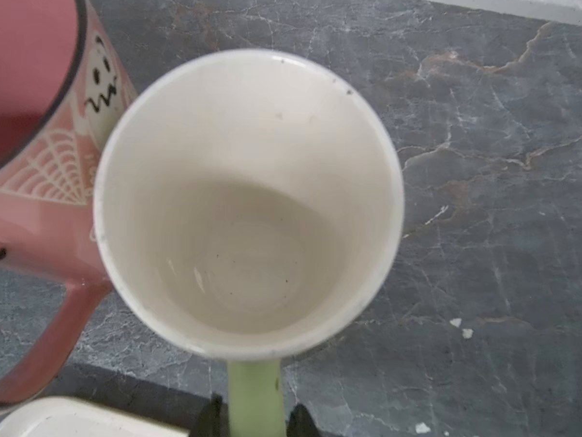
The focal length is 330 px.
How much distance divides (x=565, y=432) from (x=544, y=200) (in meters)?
0.11

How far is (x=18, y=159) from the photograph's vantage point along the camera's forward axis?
0.224 feet

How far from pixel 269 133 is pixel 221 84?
0.02m

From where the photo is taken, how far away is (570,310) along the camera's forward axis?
19.0 cm

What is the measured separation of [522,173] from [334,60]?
0.13m

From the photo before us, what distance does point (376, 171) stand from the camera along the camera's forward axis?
0.306 ft

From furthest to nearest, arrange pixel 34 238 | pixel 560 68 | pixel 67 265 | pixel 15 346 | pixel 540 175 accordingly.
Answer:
pixel 560 68
pixel 540 175
pixel 15 346
pixel 67 265
pixel 34 238

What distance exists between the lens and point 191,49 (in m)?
0.22

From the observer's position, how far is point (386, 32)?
24.0 centimetres

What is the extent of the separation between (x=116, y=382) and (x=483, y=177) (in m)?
0.23

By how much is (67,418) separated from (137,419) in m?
0.04

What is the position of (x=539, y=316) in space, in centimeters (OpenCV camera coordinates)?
(13.2, 4.9, 18.7)

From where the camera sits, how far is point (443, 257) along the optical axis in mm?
193

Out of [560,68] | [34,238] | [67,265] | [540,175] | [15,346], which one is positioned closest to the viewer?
[34,238]

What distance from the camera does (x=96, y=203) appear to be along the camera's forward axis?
81 millimetres

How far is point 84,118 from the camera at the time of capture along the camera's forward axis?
0.266ft

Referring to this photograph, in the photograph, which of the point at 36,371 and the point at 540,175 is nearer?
the point at 36,371

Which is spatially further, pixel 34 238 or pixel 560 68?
pixel 560 68

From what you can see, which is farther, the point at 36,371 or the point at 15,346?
the point at 15,346

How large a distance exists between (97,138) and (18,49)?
6.1 centimetres

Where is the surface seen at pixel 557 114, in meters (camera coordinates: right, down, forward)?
(0.167, -0.061, 0.229)

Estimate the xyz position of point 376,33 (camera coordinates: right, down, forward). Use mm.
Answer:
(57, -120, 239)

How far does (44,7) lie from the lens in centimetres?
9.6
